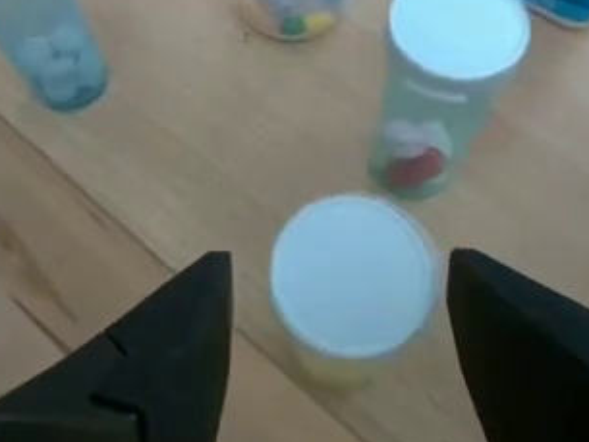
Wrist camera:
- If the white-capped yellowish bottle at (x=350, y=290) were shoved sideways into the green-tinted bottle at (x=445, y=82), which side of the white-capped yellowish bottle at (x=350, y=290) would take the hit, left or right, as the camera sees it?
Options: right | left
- right
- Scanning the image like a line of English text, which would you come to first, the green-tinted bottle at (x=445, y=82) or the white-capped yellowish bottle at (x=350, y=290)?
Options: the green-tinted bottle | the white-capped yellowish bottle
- the white-capped yellowish bottle
